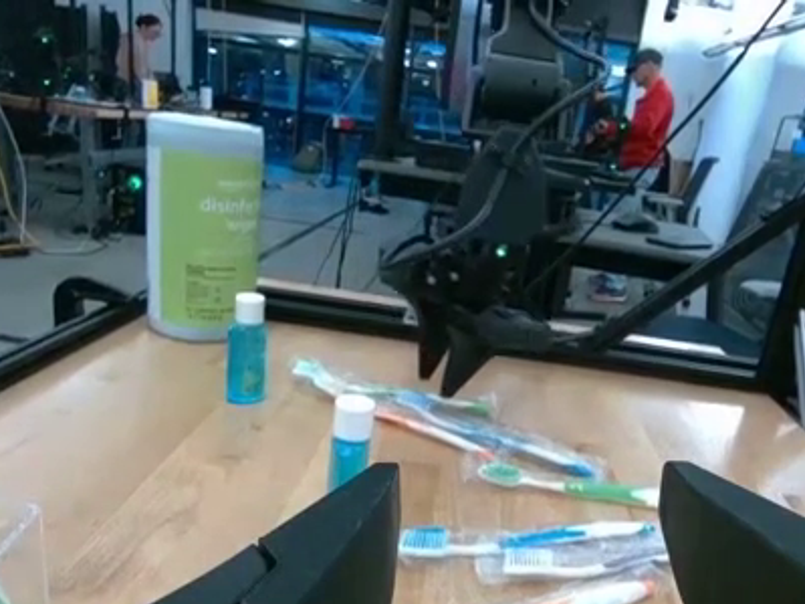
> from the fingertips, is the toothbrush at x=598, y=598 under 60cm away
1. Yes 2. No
1. Yes
